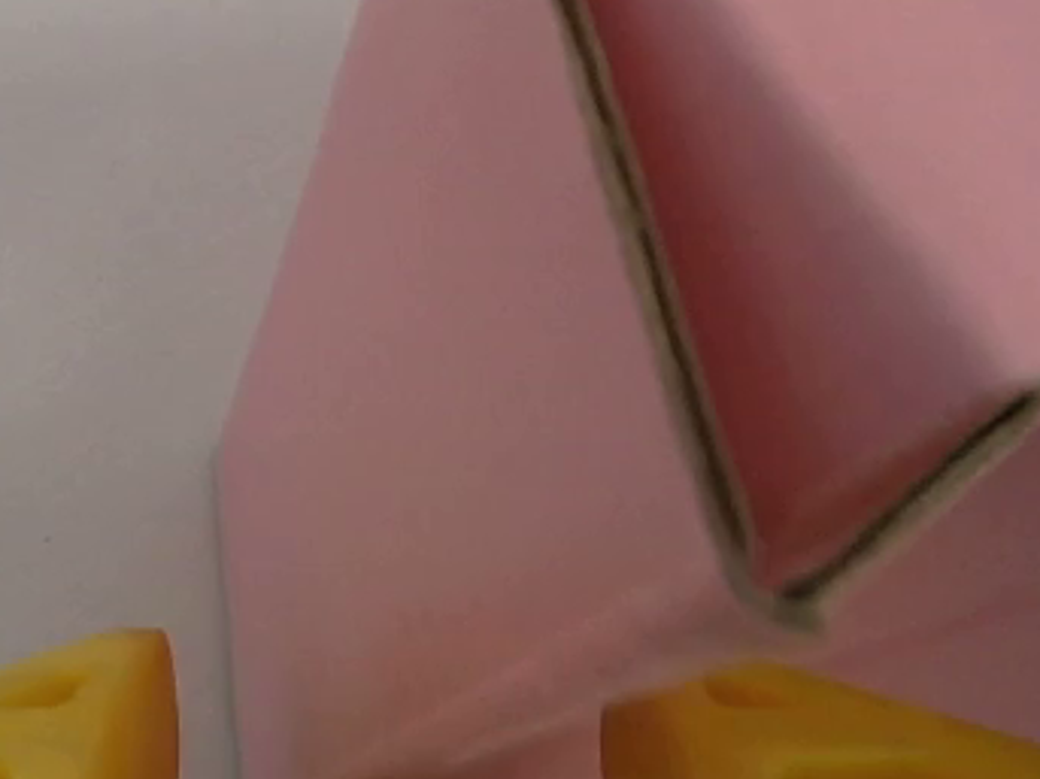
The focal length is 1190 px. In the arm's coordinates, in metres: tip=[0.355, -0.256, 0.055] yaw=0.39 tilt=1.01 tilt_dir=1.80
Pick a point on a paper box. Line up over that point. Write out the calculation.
Paper box: at (829, 244)
Where the gripper would land: (406, 686)
Offset right in the image ~ 0.004 m
Offset up in the image ~ 0.006 m
Image right, in the arm's axes = (cos(yaw), sin(yaw)) = (cos(0.39), sin(0.39)) = (0.925, 0.380)
Image up, in the arm's axes = (-sin(yaw), cos(yaw)) = (-0.380, 0.925)
Move = offset right * image right + offset up * image up = 0.004 * (0.925, 0.380) + 0.006 * (-0.380, 0.925) = (0.001, 0.007) m
New position = tip + move = (0.355, -0.256) + (0.001, 0.007) = (0.356, -0.249) m
Distance to move = sqrt(0.001**2 + 0.007**2) = 0.007 m
Already lined up (within 0.02 m)? 0.007 < 0.02, so yes
